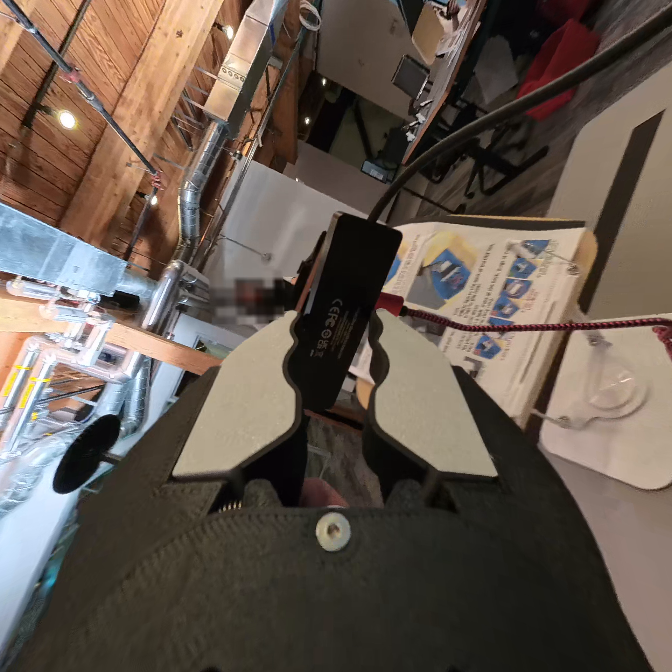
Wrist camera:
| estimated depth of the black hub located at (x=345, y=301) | 13.0 centimetres |
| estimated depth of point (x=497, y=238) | 40.3 centimetres |
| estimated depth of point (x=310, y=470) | 492.2 centimetres |
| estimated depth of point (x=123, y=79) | 256.0 centimetres |
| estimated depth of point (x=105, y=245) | 265.4 centimetres |
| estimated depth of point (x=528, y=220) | 38.7 centimetres |
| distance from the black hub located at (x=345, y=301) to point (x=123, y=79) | 387.2 centimetres |
